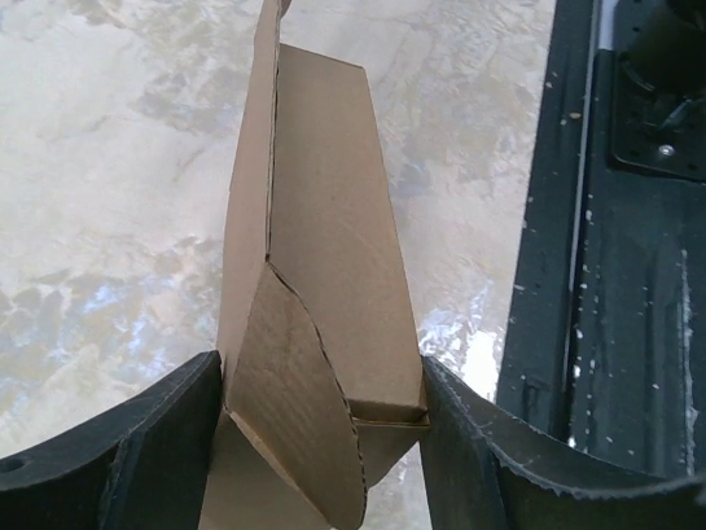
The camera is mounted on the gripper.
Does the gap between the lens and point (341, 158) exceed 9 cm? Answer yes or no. yes
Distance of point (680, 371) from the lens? ~28.7 cm
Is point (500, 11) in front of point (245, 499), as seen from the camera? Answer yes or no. no
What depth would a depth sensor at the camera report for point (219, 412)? ~13.8 cm
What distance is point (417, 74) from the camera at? ~40.7 cm
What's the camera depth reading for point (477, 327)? ~30.2 cm
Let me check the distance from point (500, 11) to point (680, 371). ~33.4 cm
